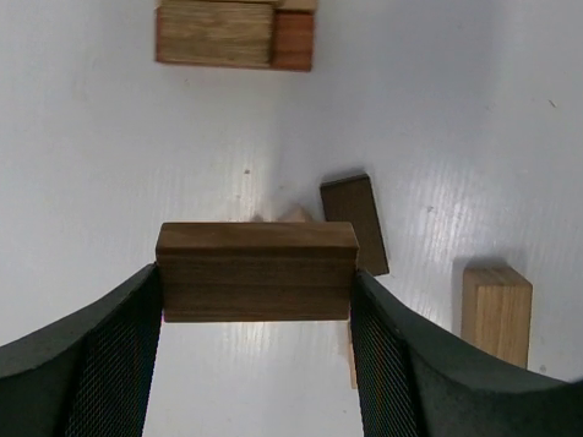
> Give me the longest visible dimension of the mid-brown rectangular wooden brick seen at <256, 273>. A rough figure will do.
6 cm.
